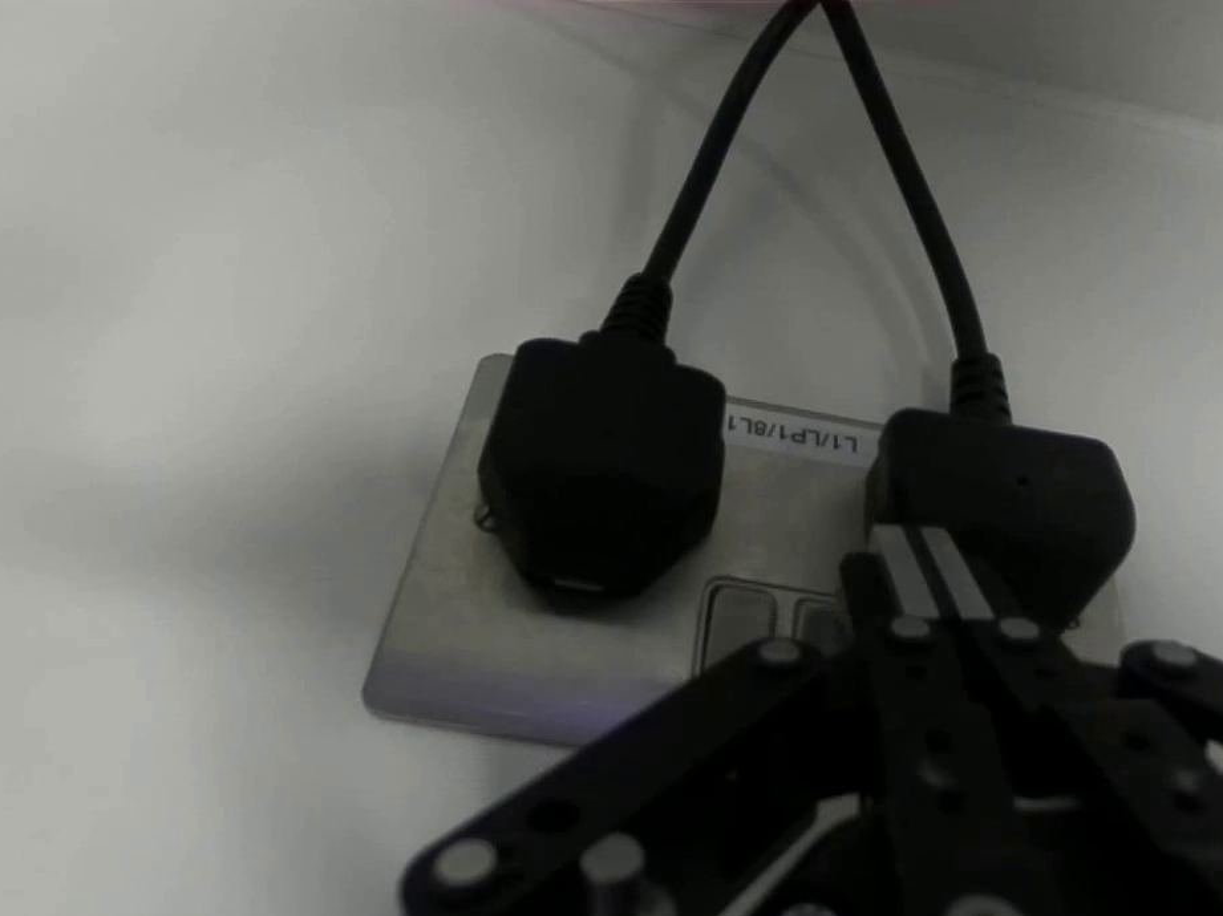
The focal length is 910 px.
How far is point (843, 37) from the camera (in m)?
0.237
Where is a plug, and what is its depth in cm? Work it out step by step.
Pixel: (1003, 482)
Opposite edges: (888, 422), (1120, 562)
Apparent size = sqrt((1120 - 888)**2 + (562 - 422)**2) = 271 px
Real size ~ 5.1 cm
Depth = focal length * real size / apparent size = 910 * 5.1 / 271 = 17.1 cm
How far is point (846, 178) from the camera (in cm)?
27.0
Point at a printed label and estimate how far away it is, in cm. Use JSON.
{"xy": [773, 429], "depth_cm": 20.8}
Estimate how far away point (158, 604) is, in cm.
16.2
